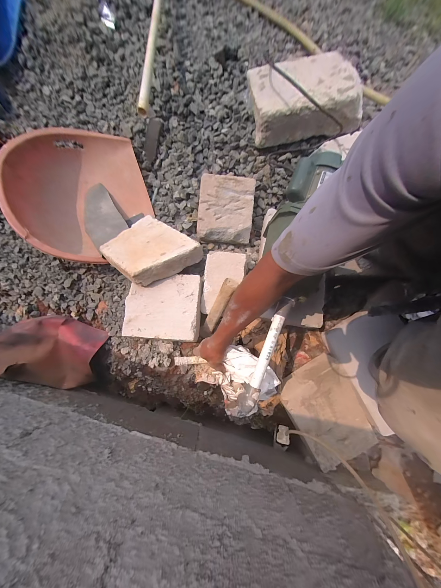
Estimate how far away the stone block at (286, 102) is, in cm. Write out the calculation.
Edges: (252, 107), (362, 88)
Real size ≈ 33.7 cm
Size in the image = √((362 - 252)² + (107 - 88)²) = 112 px
Focal length ≈ 200 px
Distance = focal length · real size / size in the image = 200 · 33.7 / 112 = 60.2 cm
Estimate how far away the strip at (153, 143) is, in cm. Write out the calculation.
Edges: (157, 117), (148, 162)
Real size ≈ 16.1 cm
Size in the image = √((157 - 148)² + (162 - 117)²) = 46 px
Distance = focal length · real size / size in the image = 200 · 16.1 / 46 = 70.0 cm
